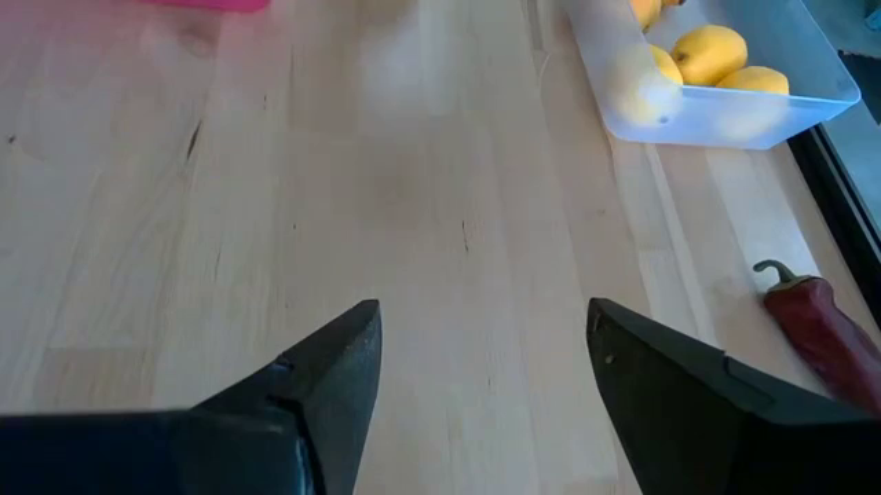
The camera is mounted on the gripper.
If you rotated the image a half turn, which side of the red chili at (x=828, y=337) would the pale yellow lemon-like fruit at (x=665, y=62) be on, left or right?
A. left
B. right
B
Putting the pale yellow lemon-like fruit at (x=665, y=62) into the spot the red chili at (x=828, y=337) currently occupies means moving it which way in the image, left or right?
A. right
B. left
A
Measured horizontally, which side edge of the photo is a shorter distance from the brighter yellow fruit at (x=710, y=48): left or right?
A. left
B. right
B
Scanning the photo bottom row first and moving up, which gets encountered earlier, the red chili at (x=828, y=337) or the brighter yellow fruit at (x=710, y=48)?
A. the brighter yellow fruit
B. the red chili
B
